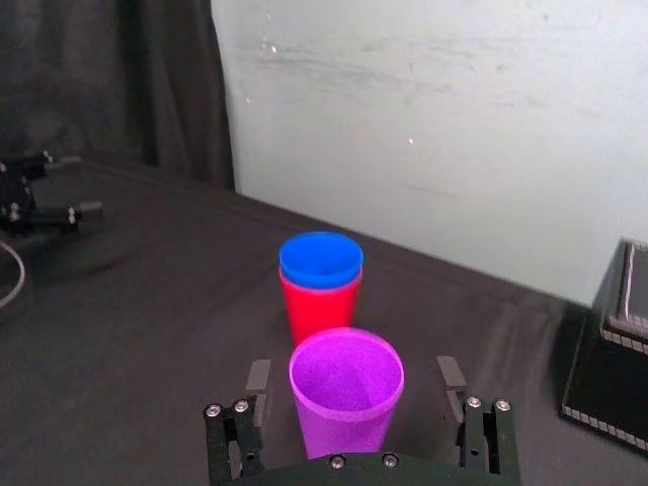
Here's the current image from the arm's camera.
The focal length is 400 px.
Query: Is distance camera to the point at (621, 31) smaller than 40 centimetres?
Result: no
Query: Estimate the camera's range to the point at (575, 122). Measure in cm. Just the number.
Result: 58.4
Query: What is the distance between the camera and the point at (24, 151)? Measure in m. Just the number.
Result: 0.737
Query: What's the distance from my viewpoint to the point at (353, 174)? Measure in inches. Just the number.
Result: 32.8
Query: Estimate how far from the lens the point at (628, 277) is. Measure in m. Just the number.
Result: 0.280
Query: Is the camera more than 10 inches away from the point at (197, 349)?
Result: yes
